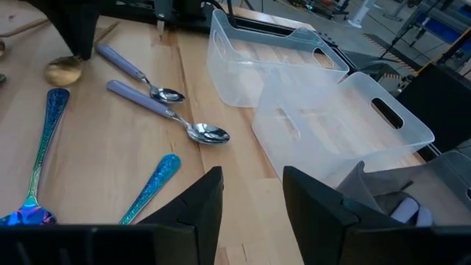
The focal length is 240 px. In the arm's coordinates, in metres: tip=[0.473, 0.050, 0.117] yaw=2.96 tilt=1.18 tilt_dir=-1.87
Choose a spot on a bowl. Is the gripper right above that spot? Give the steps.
Bowl: pixel (62, 71)
Going straight down, the gripper lands at: (202, 263)
Gap right in the picture ≈ -0.185 m
Gap up in the picture ≈ 0.177 m
Picture right, in the arm's axes = (cos(yaw), sin(yaw)) = (cos(2.96), sin(2.96)) = (-0.984, 0.181)
Picture up, in the arm's axes = (-sin(yaw), cos(yaw)) = (-0.181, -0.984)
Move = gap right × picture right + gap up × picture up = -0.185 × (-0.984, 0.181) + 0.177 × (-0.181, -0.984) = (0.150, -0.208) m
Goal = tip + move = (0.473, 0.050) + (0.150, -0.208) = (0.623, -0.158) m
Length of the move = √(0.150² + (-0.208)²) = 0.256 m
Lined up (within 0.02 m)? 0.256 ≥ 0.02, so no
